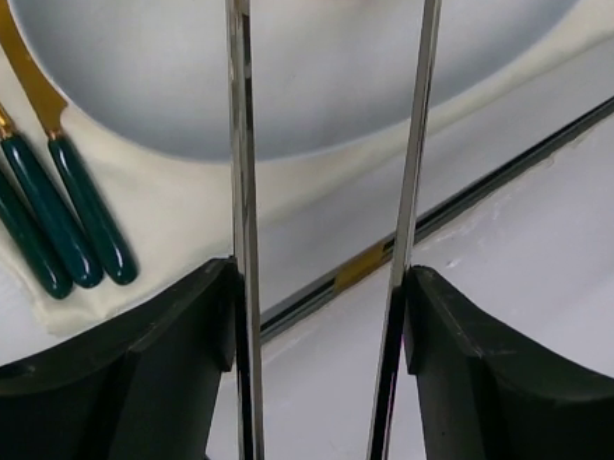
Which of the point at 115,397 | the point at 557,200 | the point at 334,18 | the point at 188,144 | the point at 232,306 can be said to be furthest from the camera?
the point at 557,200

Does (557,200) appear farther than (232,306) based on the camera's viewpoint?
Yes

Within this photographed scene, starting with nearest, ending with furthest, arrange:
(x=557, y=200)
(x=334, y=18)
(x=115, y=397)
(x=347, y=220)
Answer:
(x=115, y=397) < (x=334, y=18) < (x=347, y=220) < (x=557, y=200)

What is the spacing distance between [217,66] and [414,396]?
0.798 feet

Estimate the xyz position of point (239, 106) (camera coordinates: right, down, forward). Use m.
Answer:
(-0.034, -0.063, 0.281)

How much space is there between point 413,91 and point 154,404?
24.5 centimetres

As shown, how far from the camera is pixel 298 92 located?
29.1cm

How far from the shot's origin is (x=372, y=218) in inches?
12.95

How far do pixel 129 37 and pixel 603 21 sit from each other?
0.926 ft

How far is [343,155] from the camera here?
307 mm

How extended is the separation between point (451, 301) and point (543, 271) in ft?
0.958

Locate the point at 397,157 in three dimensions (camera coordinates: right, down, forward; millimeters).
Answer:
(54, -43, 322)

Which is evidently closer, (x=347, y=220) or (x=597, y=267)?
(x=347, y=220)

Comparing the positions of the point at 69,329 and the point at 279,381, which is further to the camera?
the point at 279,381

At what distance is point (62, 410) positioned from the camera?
0.211 feet

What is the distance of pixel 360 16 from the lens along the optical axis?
11.46 inches

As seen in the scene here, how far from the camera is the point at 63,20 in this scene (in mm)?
244

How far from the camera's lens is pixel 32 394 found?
5.9 centimetres

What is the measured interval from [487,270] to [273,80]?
0.612 feet

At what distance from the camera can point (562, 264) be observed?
37.3cm

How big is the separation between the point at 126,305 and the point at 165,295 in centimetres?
19.6

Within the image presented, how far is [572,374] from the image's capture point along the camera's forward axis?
0.073 metres

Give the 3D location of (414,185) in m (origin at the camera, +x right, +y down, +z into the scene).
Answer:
(0.064, -0.027, 0.323)
